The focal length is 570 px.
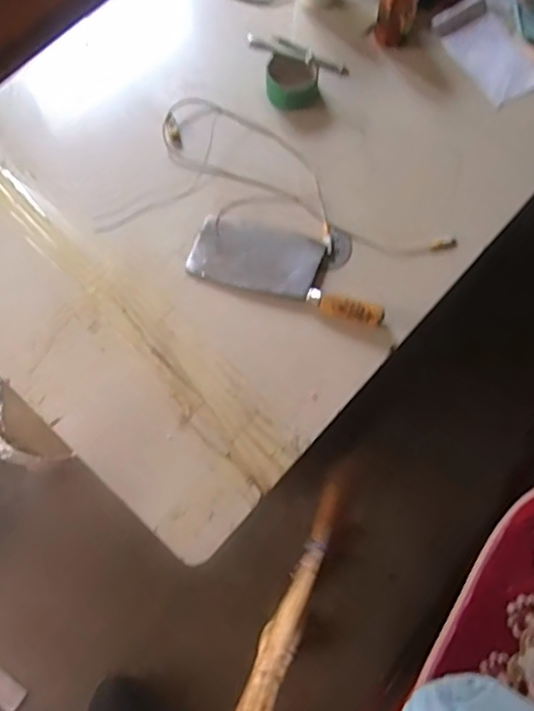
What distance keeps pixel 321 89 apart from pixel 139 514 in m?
0.701

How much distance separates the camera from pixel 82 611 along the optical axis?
1113 millimetres

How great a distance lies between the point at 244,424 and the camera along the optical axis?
772 millimetres

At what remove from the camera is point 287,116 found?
0.911 metres

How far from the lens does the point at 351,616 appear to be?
1.075 meters

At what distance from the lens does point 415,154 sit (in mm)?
886

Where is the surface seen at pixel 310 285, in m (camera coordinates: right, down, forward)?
(0.062, -0.102, 0.822)

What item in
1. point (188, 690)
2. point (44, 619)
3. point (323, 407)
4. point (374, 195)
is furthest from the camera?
point (44, 619)

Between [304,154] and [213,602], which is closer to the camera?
[304,154]

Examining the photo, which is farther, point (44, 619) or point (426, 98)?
point (44, 619)

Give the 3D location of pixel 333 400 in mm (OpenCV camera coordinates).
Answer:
(91, 61, 778)

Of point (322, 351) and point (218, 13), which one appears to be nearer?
point (322, 351)

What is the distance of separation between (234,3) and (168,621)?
1.145 meters

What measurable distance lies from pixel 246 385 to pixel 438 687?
1.565ft

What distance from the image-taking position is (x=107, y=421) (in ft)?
2.581

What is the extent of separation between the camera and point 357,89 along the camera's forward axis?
2.983ft

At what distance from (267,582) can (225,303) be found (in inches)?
21.20

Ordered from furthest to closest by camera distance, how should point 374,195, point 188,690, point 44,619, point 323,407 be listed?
1. point 44,619
2. point 188,690
3. point 374,195
4. point 323,407

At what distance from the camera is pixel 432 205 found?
0.861 m

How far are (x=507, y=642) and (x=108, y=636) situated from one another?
713mm

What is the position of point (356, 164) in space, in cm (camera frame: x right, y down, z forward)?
(14.0, -29.7, 88.0)

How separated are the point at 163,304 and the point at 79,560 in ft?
2.069

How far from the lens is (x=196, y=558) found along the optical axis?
0.728 m
